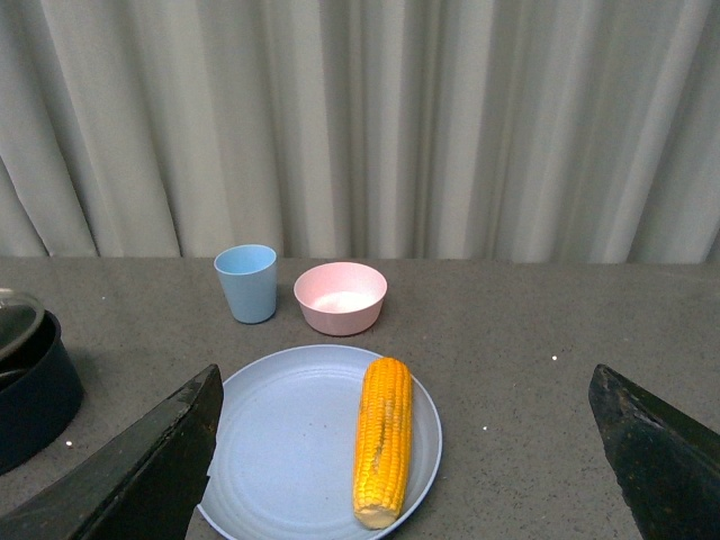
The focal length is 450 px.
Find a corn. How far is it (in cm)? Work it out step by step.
Location: (384, 439)
Edge pixels: (355, 441), (410, 445)
Size in the image = sqrt((410 - 355)**2 + (445 - 441)**2) = 55 px
Real size ~ 4.6 cm
Distance = focal length * real size / size in the image = 450 * 4.6 / 55 = 37.6 cm
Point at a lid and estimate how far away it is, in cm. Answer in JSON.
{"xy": [20, 309], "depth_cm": 46.9}
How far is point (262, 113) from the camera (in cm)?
64.3
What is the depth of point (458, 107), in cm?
62.7
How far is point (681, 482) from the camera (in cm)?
7.4
